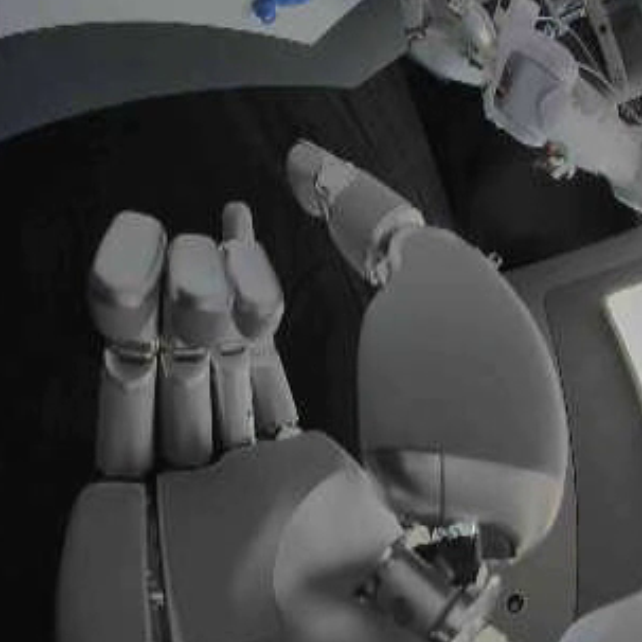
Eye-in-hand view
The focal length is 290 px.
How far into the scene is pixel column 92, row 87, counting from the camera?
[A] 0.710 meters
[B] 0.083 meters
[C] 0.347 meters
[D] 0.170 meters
[D]
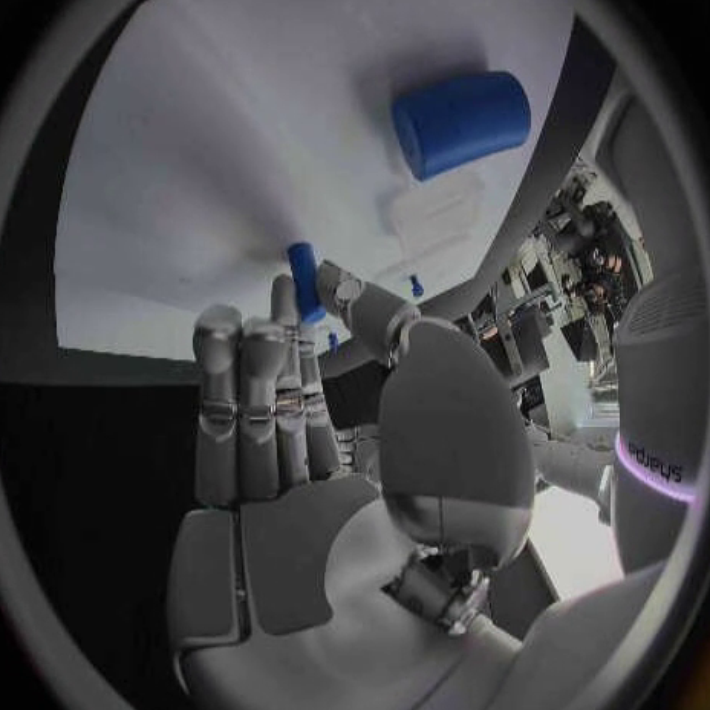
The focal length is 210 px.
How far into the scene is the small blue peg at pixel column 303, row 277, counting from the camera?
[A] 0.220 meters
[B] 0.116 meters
[B]
